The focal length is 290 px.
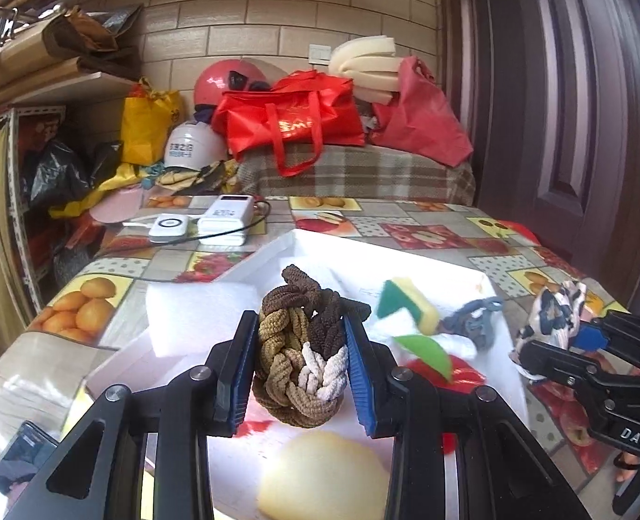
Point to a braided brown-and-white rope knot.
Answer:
(299,361)

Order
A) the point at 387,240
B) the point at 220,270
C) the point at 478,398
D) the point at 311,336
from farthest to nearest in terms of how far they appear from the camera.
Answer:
the point at 387,240
the point at 220,270
the point at 311,336
the point at 478,398

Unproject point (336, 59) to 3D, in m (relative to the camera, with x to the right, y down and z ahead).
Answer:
(0.062, -0.607, 0.722)

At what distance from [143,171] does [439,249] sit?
83.4 centimetres

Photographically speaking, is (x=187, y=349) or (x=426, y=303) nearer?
(x=187, y=349)

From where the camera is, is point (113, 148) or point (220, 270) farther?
point (113, 148)

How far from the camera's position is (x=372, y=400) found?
0.072m

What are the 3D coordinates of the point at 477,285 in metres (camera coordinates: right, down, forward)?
(0.185, 0.030, 0.301)

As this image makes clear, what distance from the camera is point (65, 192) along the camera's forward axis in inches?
23.54

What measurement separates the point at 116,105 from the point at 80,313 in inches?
39.04

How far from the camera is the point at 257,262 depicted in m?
0.292

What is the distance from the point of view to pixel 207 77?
69.9cm

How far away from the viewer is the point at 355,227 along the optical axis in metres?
0.512

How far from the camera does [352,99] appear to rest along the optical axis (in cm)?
73.4

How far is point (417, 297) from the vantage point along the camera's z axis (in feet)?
0.777

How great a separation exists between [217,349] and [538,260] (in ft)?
1.946

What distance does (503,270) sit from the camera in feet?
1.330

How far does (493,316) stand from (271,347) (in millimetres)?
229
